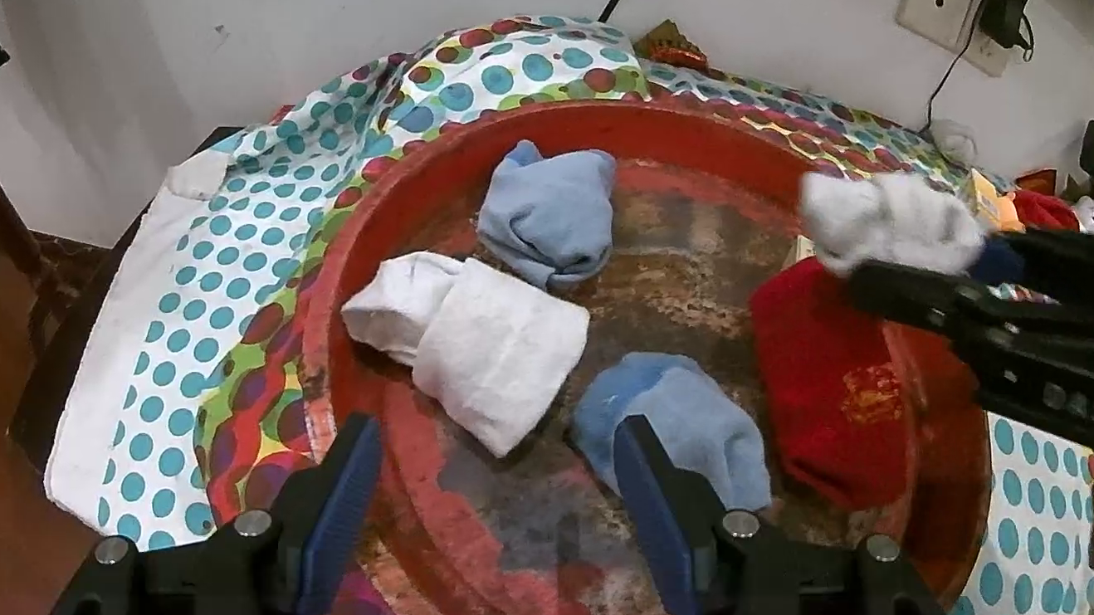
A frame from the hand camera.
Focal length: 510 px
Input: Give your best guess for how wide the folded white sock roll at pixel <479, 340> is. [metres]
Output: 0.052 m
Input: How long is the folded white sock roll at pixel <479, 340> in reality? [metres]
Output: 0.074 m
